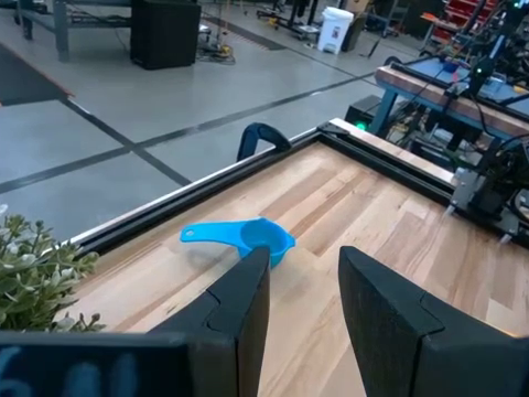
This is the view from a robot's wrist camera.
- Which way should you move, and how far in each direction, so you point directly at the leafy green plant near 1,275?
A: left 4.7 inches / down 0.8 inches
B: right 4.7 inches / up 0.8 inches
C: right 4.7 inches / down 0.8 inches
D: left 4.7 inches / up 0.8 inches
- A
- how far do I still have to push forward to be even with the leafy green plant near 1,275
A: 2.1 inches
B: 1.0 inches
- B
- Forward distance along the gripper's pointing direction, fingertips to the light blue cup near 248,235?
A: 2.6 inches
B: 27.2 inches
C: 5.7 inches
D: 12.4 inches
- D
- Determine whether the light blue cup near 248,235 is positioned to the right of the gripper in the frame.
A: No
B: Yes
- A
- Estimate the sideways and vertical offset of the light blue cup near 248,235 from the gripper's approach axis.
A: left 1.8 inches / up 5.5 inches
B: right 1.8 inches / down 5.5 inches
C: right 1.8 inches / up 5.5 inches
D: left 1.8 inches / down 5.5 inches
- D
